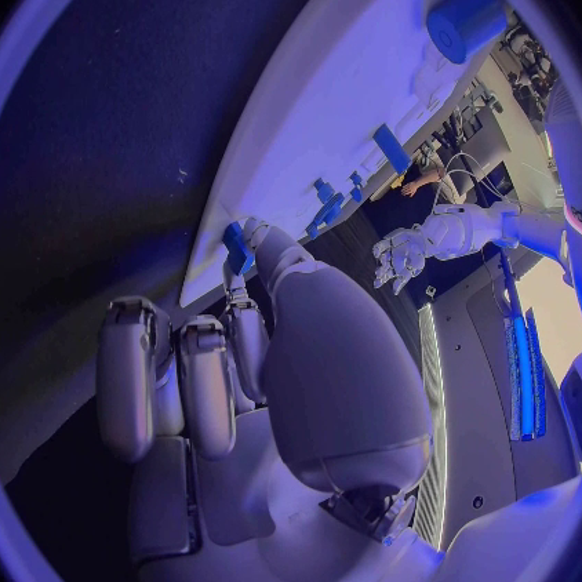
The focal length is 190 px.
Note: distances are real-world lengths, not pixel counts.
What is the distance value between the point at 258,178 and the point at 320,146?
43 millimetres

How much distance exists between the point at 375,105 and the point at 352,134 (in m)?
0.02

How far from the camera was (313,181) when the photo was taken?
137 millimetres

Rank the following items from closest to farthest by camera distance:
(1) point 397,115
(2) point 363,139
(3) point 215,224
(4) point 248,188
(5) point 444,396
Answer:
1. (4) point 248,188
2. (3) point 215,224
3. (2) point 363,139
4. (1) point 397,115
5. (5) point 444,396

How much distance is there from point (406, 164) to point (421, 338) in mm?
2561

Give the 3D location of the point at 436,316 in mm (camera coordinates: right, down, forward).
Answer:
(2021, 266, 2107)

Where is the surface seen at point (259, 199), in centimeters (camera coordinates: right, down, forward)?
(-1.8, -4.3, 10.2)

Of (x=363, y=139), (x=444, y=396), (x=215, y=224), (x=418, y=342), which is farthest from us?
(x=418, y=342)

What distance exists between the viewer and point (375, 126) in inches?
4.62

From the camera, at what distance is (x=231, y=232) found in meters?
0.12

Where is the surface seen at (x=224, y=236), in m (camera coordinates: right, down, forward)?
(-0.047, -0.031, 0.125)

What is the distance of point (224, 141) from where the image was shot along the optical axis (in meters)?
0.07

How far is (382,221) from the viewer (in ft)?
7.10

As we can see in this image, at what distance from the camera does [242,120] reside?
0.215 feet

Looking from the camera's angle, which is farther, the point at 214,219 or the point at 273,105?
the point at 214,219

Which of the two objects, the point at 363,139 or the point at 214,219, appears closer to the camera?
the point at 214,219

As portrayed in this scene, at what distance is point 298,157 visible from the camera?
9.1 centimetres

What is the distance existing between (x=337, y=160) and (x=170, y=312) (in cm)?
18.6

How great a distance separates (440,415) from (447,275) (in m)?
1.84

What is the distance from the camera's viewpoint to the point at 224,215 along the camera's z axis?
106mm

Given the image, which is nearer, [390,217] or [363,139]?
[363,139]

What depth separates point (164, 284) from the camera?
118mm

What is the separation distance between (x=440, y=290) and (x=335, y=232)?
2.08m
